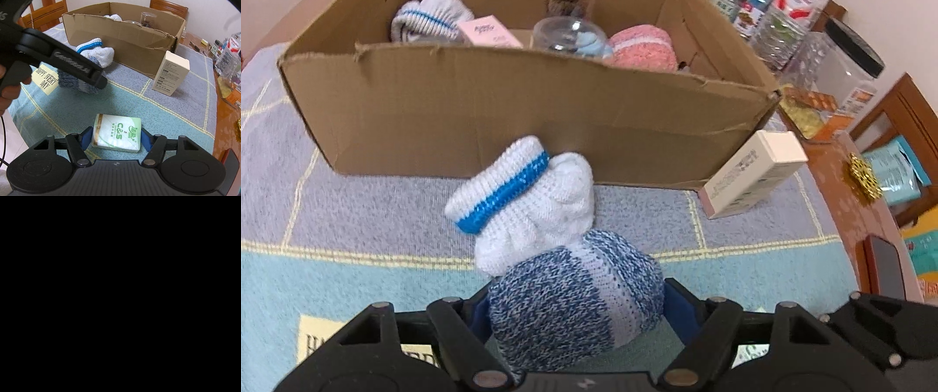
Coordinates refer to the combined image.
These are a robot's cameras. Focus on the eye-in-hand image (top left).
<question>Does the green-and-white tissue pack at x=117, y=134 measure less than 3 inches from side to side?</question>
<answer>yes</answer>
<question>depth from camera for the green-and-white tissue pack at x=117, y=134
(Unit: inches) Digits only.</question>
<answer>5.0</answer>
